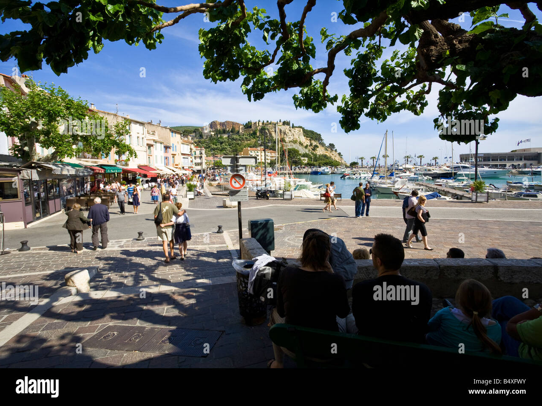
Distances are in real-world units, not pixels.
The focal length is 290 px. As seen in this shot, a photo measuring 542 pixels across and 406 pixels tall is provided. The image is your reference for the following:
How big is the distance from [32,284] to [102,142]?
16.0 metres

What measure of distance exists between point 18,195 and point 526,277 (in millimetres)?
17503

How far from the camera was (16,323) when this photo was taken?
14.4 ft

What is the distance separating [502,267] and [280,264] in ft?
11.9

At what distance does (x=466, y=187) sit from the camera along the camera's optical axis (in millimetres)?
41778

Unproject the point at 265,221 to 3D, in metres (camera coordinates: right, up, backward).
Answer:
(-0.13, -0.43, -6.80)

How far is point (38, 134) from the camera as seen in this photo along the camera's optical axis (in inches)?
553

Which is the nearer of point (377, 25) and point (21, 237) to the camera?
point (377, 25)

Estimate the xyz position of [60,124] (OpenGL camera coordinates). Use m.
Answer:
(-10.83, 4.03, -14.94)

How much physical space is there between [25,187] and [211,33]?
13558mm

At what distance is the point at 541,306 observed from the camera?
242cm

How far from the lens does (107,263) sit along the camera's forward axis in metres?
7.69

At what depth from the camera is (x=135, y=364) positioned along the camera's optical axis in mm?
3324

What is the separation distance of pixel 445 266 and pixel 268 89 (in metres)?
4.57

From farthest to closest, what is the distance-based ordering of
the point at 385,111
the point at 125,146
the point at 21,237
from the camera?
1. the point at 125,146
2. the point at 21,237
3. the point at 385,111

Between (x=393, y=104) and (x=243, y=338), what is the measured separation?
5980mm

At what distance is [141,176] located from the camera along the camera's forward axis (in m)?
45.2

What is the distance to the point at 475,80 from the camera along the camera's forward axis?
2.80 metres

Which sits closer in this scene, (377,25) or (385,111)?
(377,25)

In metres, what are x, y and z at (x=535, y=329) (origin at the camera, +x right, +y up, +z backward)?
(1.97, -0.95, -2.17)

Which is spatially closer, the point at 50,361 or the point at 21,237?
the point at 50,361

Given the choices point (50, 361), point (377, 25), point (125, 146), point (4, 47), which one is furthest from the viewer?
point (125, 146)

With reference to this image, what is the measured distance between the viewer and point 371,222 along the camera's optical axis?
42.7ft
